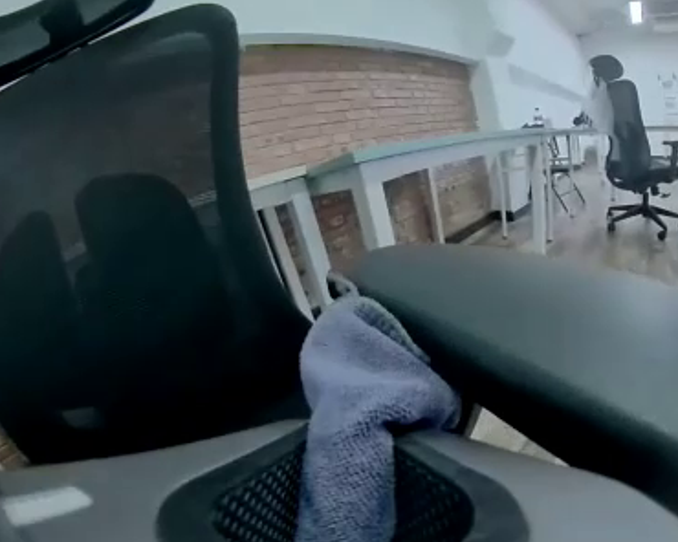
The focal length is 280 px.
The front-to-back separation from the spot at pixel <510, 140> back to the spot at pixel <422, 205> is 884 millimeters.
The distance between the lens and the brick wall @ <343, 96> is 1369 millimeters.
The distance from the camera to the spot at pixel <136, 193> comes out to 260 millimeters.
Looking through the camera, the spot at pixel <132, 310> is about 255 millimeters away.
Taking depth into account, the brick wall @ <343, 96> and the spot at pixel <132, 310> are 1505 millimeters apart.
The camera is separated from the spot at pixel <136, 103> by 260 millimeters.
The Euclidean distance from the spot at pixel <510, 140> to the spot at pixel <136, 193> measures 1144 millimeters.
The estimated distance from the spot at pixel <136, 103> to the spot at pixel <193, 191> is 139 millimeters.
